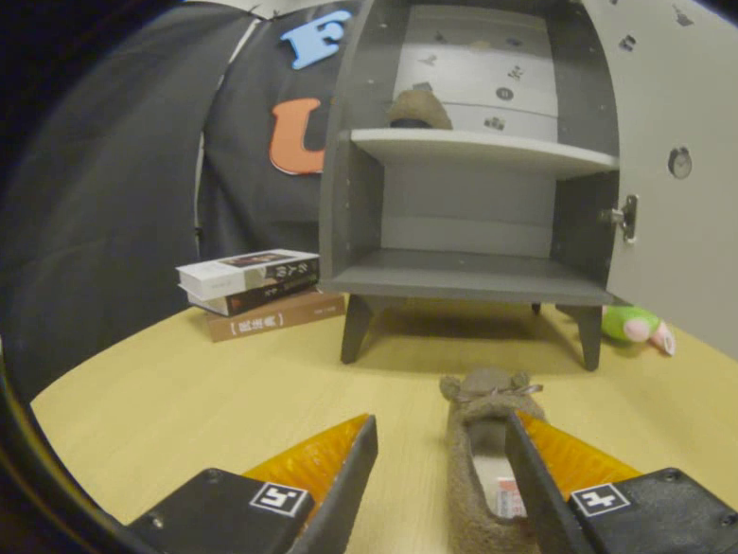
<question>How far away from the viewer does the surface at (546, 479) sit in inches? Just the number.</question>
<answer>2.7</answer>
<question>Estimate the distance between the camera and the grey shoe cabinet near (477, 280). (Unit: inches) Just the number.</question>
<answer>13.1</answer>
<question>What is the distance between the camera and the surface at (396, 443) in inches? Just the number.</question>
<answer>9.4</answer>
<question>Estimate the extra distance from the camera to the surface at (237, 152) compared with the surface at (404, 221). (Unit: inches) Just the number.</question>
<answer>9.3</answer>
